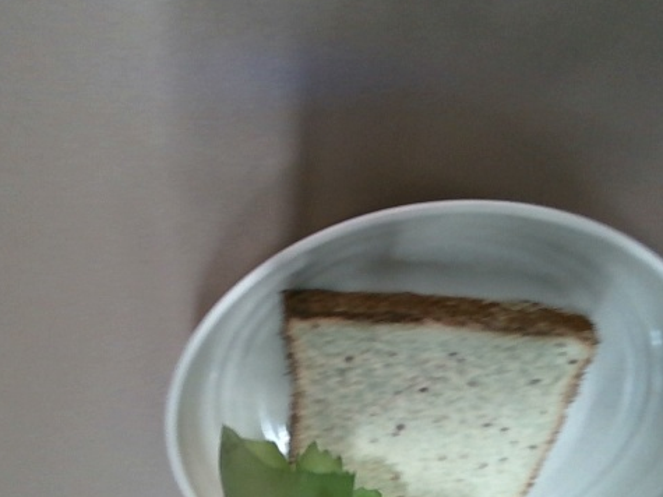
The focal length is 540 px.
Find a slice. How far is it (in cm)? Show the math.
Location: (441, 395)
Opposite edges: (292, 414), (555, 435)
Apparent size = sqrt((555 - 292)^2 + (435 - 414)^2) = 264 px
True size ≈ 10.2 cm
Depth = focal length * true size / apparent size = 540 * 10.2 / 264 = 20.9 cm
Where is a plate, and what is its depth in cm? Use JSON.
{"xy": [634, 443], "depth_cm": 21.6}
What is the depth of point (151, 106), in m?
0.160
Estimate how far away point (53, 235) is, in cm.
18.4
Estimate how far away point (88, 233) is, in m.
0.183
